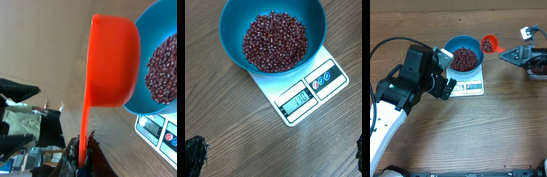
[request] Teleop check — nudging the hand 340 mm forward, would it still be short of the white scale seen at (322, 78)?
1. No 2. Yes
[reply] 1
[request] How much distance separates the camera from the blue bowl seen at (231, 29)?
1. 276 mm 2. 432 mm
[reply] 1
[request] sideways move needed to align with the blue bowl seen at (231, 29)?
1. left: 89 mm 2. right: 89 mm
[reply] 1
